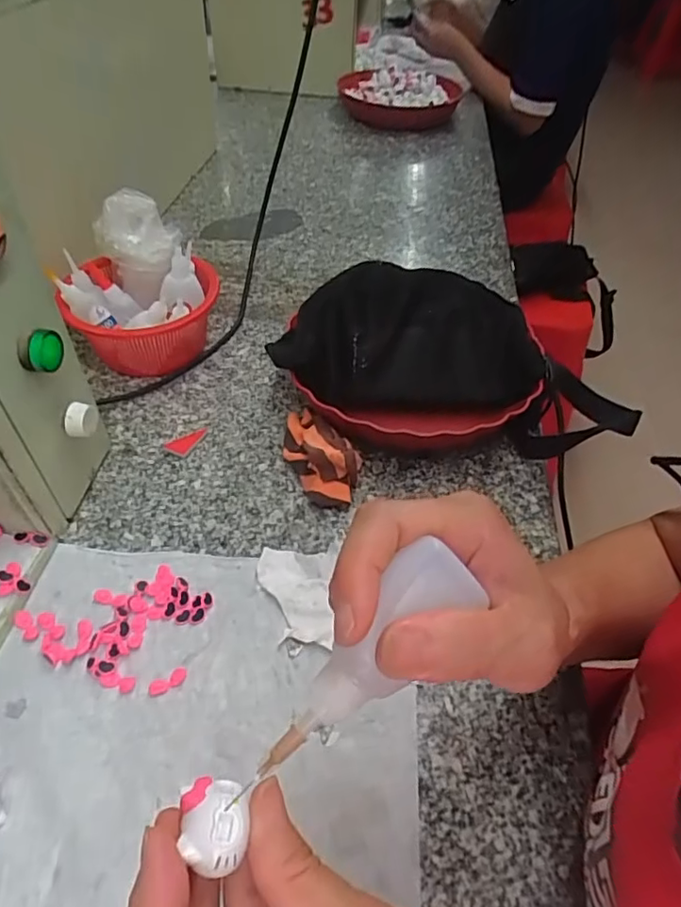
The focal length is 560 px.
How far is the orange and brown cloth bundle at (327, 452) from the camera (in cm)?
49.0
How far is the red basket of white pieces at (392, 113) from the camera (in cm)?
112.1
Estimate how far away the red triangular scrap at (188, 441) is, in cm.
51.1
